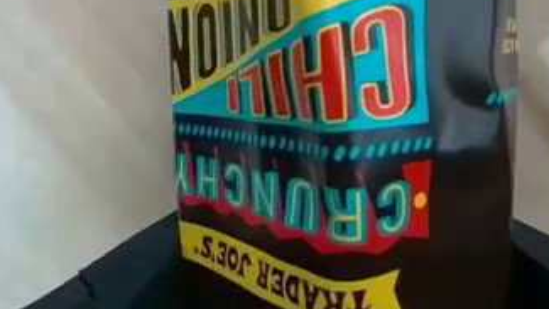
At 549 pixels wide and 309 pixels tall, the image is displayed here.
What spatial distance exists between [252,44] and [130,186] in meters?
0.066

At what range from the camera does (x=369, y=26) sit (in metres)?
0.061

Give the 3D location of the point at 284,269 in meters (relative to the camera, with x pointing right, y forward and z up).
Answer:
(0.001, 0.069, -0.014)

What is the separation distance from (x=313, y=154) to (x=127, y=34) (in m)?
0.068

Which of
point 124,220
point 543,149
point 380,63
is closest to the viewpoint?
point 380,63

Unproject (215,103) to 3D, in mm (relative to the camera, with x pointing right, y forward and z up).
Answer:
(-8, 75, 7)

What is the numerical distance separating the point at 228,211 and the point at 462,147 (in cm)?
3.1

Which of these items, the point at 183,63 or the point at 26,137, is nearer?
the point at 183,63

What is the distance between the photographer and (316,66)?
0.205 ft

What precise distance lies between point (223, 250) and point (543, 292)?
0.044 metres

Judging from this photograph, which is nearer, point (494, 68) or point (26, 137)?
point (494, 68)

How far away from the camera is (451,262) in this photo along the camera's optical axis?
0.068 m

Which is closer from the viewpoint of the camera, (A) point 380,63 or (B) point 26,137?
(A) point 380,63

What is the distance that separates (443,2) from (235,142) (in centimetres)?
3.1

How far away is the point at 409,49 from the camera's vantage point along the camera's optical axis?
0.063m

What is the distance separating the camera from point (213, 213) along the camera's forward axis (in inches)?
3.03

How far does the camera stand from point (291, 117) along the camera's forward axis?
66mm

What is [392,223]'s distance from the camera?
0.065 meters

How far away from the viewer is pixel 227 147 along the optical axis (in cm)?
7.4

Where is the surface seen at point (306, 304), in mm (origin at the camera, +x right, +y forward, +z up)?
(4, 68, -18)

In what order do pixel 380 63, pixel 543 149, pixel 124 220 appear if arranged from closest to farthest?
pixel 380 63, pixel 543 149, pixel 124 220

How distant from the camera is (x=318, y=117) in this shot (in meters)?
0.063
